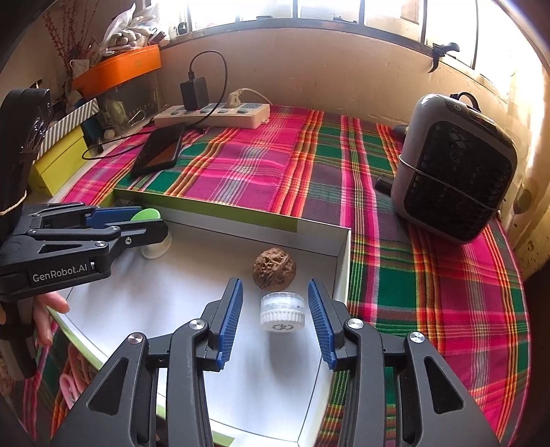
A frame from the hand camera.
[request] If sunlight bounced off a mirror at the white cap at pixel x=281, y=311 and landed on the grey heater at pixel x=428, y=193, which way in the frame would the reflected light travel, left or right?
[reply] right
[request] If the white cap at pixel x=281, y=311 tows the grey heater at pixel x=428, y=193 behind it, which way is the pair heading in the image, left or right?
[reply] left
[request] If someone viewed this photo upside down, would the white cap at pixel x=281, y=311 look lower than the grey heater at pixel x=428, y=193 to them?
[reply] no
